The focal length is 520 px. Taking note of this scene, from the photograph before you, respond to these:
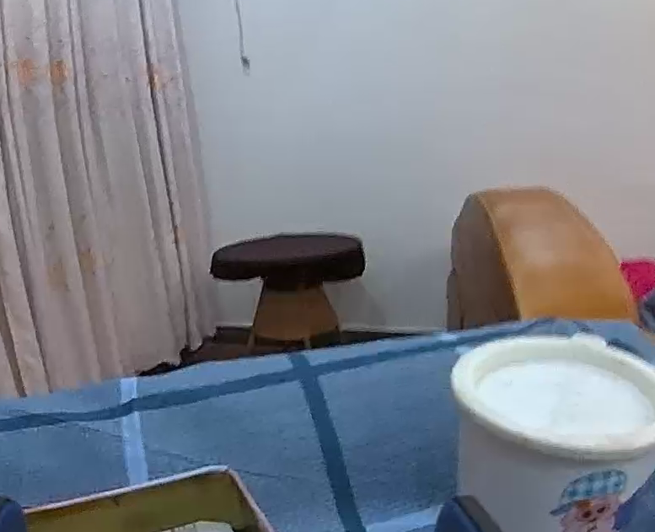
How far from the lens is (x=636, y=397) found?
0.180 meters

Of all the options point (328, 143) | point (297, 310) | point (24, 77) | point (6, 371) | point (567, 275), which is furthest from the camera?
point (328, 143)

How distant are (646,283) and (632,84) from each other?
1.094 m

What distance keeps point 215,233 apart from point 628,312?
6.721 feet

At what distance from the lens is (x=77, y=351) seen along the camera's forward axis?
5.246 ft

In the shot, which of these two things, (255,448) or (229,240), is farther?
(229,240)

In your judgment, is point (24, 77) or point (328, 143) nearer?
point (24, 77)

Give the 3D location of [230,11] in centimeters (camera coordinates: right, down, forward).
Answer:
(-41.3, -127.9, 231.7)

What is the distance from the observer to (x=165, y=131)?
2192 millimetres

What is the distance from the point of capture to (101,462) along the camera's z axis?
242mm

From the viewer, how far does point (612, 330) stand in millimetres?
331

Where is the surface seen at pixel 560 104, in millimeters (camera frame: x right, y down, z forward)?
(1082, -763, 2128)

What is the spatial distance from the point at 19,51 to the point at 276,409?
1630 mm

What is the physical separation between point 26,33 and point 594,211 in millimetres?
2400

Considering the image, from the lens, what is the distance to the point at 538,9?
6.667 feet

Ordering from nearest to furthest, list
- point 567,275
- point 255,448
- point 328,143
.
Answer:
point 255,448
point 567,275
point 328,143

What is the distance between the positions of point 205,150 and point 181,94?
0.329 m

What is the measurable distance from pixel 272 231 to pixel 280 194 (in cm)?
19.0

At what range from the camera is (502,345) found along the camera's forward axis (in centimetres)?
22.5

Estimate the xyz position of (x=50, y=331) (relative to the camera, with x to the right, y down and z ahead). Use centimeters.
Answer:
(-87.2, 18.9, 145.8)

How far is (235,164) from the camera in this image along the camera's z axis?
2.510m

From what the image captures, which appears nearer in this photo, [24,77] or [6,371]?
[6,371]

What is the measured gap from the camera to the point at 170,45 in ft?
7.233
